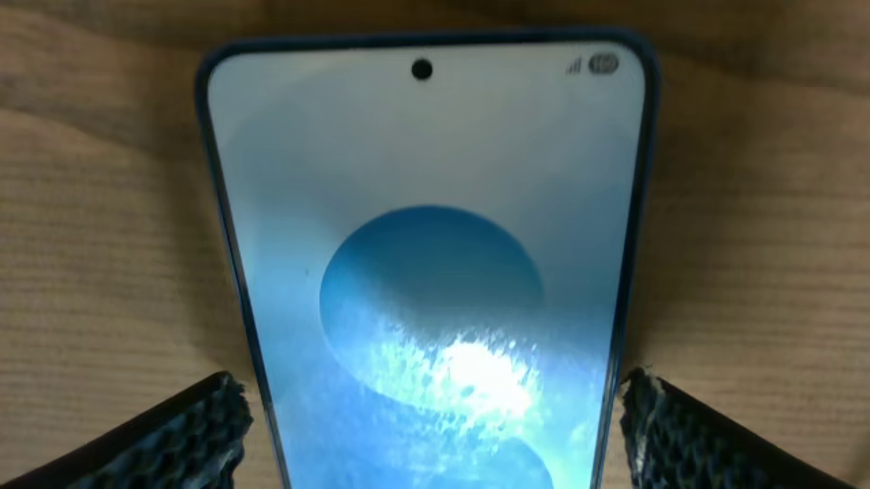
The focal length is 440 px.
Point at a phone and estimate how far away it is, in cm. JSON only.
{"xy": [430, 158], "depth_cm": 7.7}
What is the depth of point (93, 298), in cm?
9.5
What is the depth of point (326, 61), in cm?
7.3
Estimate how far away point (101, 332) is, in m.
0.098
